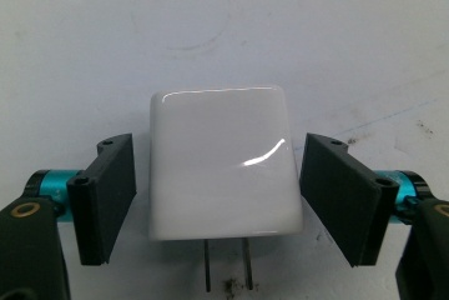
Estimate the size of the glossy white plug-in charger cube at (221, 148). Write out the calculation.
Real span ≈ 4.7 cm
Endpoints: (219, 88), (226, 236)
Span in pixels = √((226 − 219)² + (236 − 88)²) = 148 px
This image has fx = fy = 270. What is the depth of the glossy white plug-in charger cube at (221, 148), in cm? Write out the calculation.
Distance from the camera = focal length × real span ÷ span in pixels = 270 × 4.7 ÷ 148 = 8.6 cm
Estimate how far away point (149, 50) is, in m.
0.129
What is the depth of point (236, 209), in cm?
7.9
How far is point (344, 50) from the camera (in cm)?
12.7
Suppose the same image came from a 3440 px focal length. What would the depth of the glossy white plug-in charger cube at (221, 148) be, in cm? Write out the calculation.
Distance from the camera = focal length × real span ÷ span in pixels = 3440 × 4.7 ÷ 148 = 109.2 cm
